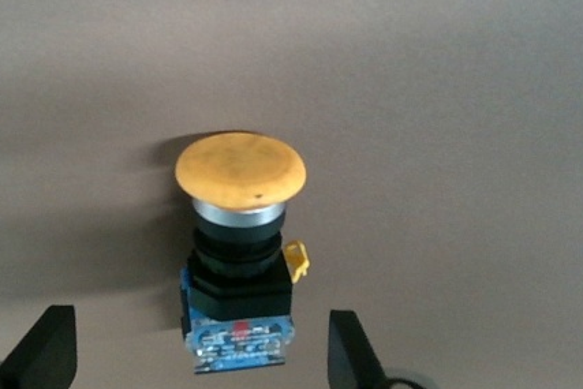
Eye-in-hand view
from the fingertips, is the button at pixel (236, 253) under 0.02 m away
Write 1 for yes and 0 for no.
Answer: 0
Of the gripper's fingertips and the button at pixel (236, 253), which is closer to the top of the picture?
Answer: the button at pixel (236, 253)
